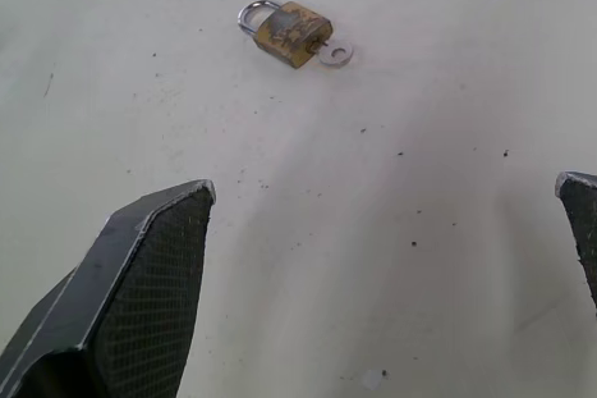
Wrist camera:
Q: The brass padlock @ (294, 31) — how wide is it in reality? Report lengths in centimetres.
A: 2.2 cm
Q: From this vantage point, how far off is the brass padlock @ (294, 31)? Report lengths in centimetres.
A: 18.6 cm
